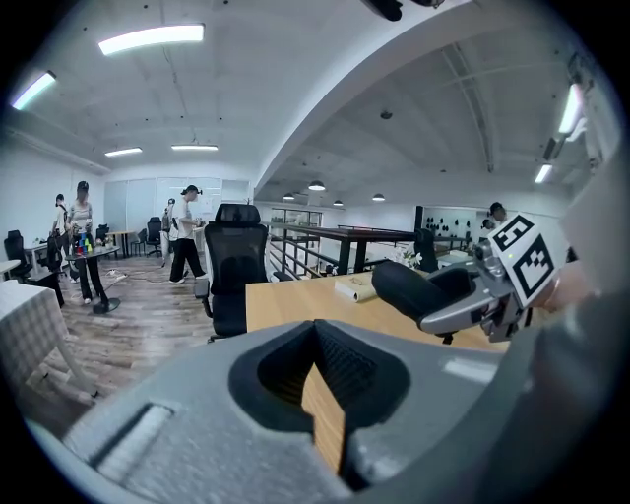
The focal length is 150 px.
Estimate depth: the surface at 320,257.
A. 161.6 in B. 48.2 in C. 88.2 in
B
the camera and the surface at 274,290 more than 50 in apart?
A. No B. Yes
A
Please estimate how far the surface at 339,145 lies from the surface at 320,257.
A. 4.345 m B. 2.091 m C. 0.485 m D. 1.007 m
A
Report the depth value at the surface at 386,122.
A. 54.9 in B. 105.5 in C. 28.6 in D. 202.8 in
B
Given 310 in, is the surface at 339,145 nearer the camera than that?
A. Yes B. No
A
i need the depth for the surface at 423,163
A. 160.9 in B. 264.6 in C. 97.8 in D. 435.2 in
A
